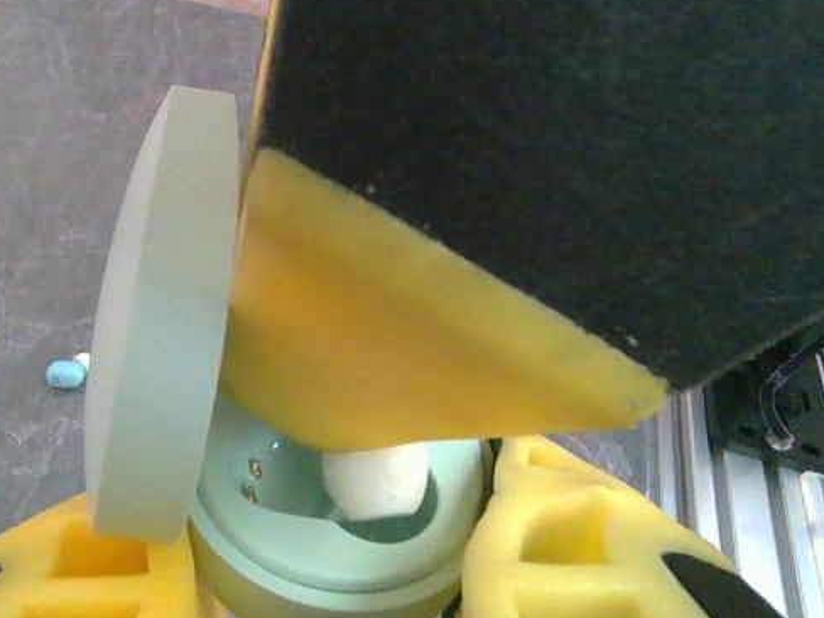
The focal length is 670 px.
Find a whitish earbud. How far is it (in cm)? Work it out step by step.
Pixel: (377, 482)
Edge pixels: (326, 488), (427, 478)
Apparent span = √((427 − 326)² + (488 − 478)²) = 101 px
True span ≈ 1.2 cm
Distance = focal length × true span ÷ apparent span = 670 × 1.2 ÷ 101 = 8.0 cm
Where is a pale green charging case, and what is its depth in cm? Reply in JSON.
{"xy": [330, 568], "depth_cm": 7.4}
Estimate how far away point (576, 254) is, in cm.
4.2
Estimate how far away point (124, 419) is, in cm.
5.6
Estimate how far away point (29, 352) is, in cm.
40.7
